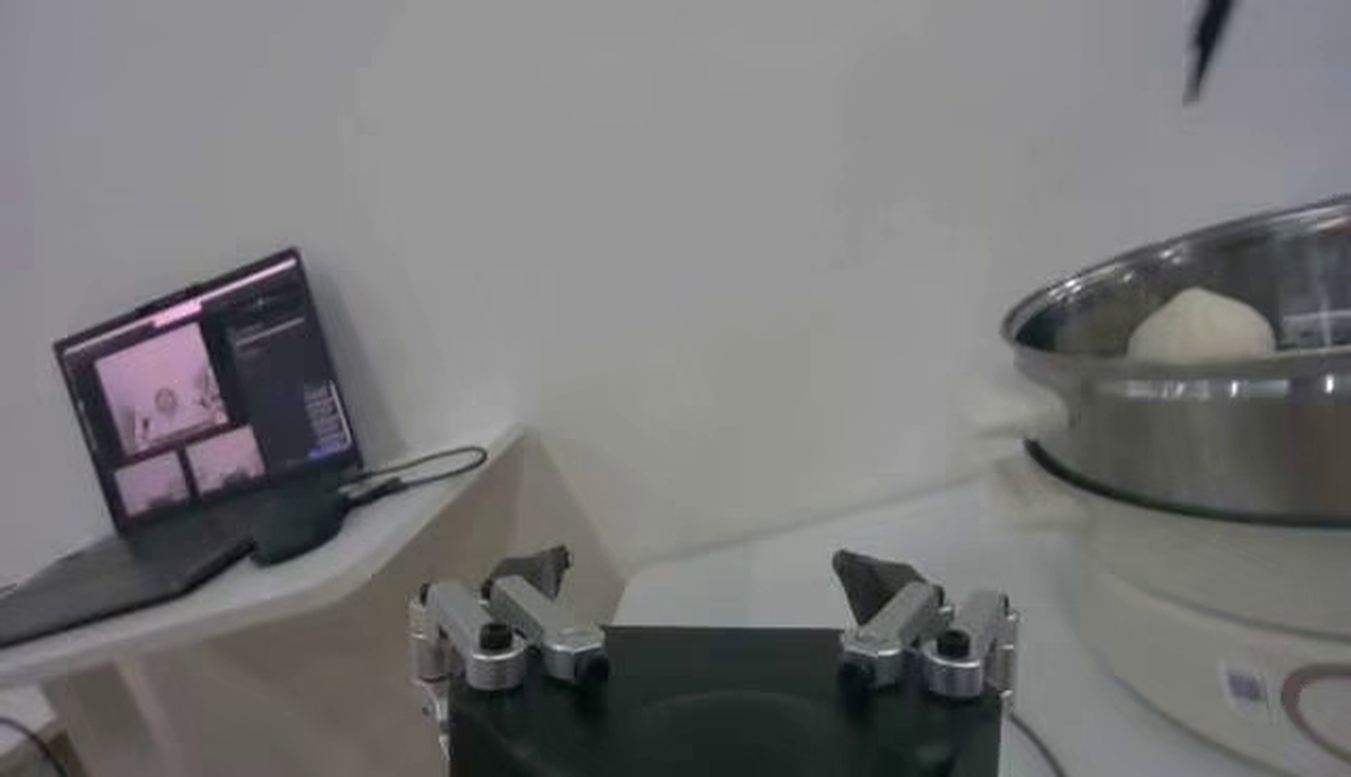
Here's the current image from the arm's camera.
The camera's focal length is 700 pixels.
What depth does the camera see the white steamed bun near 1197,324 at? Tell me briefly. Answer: Depth: 42 cm.
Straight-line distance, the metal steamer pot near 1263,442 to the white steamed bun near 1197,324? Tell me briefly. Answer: Best guess: 17 cm.
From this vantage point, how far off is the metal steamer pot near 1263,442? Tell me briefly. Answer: 27 cm or so.
